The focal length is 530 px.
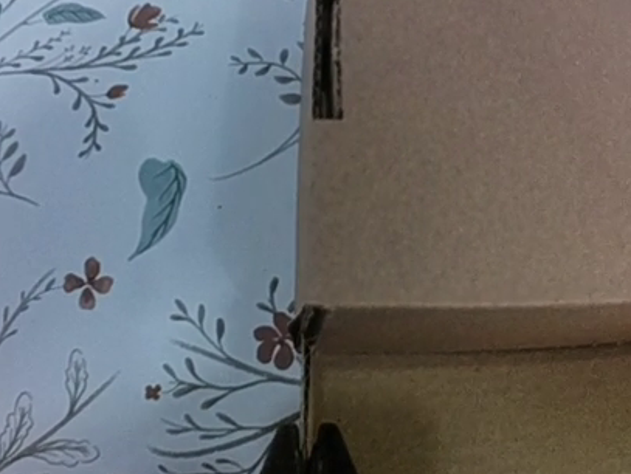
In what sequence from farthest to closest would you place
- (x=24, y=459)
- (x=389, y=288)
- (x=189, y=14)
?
(x=189, y=14)
(x=24, y=459)
(x=389, y=288)

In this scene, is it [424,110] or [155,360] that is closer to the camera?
[424,110]

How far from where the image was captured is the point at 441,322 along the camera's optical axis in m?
0.09

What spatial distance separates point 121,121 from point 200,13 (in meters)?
0.05

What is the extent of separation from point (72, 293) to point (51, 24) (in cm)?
9.3

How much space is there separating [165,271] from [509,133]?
0.280 ft

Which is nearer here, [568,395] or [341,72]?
[341,72]

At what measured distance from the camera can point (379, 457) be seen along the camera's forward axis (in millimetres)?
84

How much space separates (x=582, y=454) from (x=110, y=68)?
0.550 ft

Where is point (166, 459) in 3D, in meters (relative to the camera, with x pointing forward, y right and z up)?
(0.111, -0.033, -0.052)

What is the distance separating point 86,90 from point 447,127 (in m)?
0.11

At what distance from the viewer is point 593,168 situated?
85 millimetres

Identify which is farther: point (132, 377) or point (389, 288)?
point (132, 377)

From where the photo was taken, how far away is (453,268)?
0.08 meters

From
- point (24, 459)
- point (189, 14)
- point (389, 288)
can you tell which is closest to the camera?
point (389, 288)

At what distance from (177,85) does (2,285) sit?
0.246 feet

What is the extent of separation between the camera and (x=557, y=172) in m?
0.08

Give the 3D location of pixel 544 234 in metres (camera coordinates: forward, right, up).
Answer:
(0.080, 0.037, 0.000)

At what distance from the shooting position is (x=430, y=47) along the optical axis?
8.9cm

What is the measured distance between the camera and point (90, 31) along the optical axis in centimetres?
15.0

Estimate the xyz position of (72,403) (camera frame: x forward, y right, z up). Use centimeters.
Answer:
(11.3, -5.7, -4.1)

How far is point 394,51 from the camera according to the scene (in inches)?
3.48

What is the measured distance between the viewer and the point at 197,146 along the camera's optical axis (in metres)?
0.14
